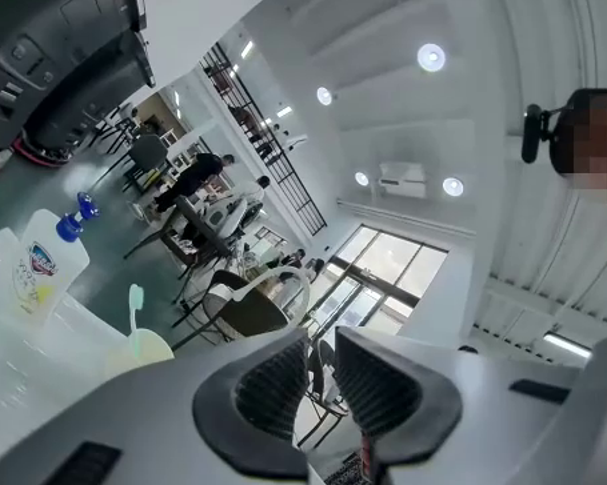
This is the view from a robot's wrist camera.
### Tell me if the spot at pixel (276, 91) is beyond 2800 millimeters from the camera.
yes

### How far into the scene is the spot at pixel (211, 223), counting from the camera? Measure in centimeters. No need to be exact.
approximately 159 centimeters

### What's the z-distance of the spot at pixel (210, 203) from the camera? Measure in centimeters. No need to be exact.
approximately 162 centimeters

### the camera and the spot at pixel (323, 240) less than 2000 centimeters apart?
yes

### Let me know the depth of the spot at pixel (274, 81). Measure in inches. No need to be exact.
approximately 221 inches

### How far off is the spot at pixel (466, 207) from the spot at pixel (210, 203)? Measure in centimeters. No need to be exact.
approximately 596 centimeters

